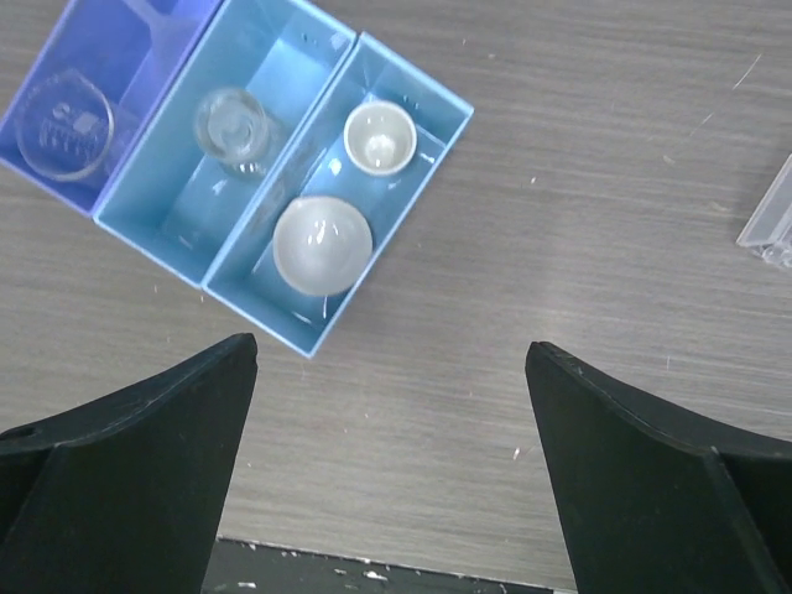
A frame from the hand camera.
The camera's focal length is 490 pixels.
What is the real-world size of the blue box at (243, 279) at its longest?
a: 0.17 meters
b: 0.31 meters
a: 0.17 meters
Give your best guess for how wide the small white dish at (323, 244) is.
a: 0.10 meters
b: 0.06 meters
b: 0.06 meters
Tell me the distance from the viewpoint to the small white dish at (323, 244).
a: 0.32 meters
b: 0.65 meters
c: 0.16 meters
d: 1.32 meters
a: 0.32 meters
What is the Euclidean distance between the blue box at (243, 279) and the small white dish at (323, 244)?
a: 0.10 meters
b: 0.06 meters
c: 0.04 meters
b: 0.06 meters
